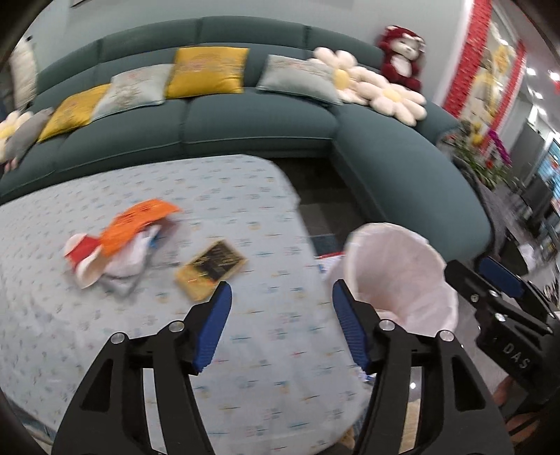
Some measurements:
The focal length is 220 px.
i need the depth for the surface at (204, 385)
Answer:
approx. 19.1 cm
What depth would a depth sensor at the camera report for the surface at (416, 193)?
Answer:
approx. 59.4 cm
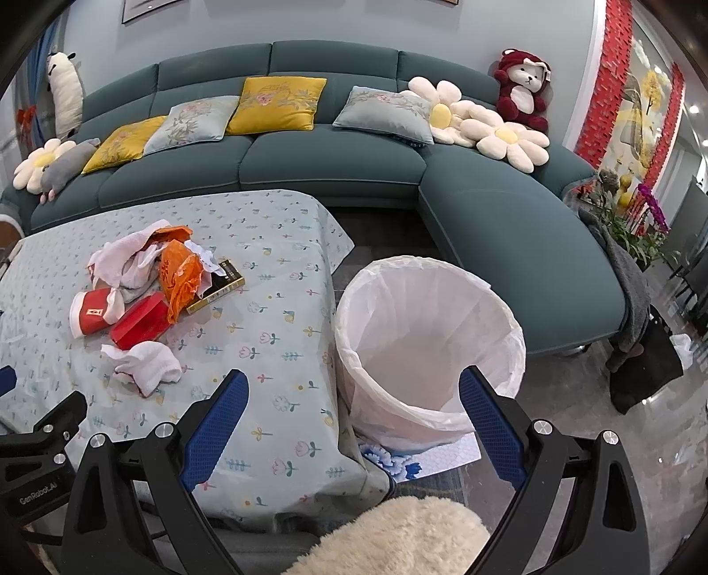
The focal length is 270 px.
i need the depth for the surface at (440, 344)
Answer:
approx. 46.9 cm
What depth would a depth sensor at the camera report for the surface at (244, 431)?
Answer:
approx. 23.1 cm
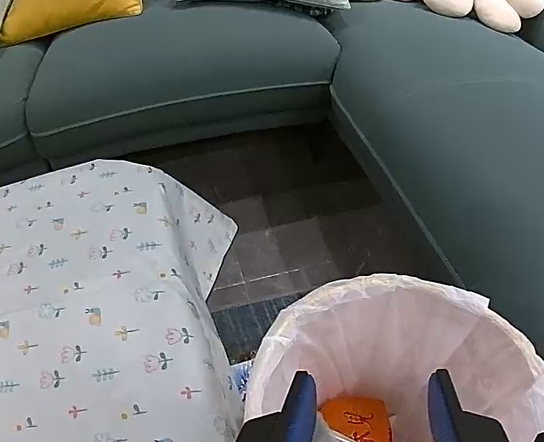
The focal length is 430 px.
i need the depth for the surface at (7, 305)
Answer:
approx. 35.5 cm
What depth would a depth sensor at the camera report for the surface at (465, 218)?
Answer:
approx. 56.8 cm
